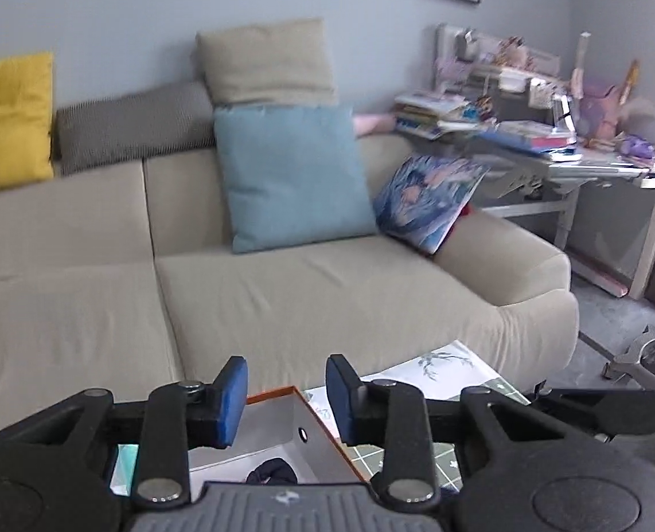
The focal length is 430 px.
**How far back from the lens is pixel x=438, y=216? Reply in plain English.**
The camera is 1.156 m from pixel x=438, y=216.

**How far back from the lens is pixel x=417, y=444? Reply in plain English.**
The camera is 0.073 m from pixel x=417, y=444.

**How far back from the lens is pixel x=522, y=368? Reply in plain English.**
The camera is 0.953 m from pixel x=522, y=368.

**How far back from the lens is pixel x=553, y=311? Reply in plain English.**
The camera is 0.996 m from pixel x=553, y=311.

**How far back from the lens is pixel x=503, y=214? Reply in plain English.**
The camera is 1.801 m from pixel x=503, y=214.

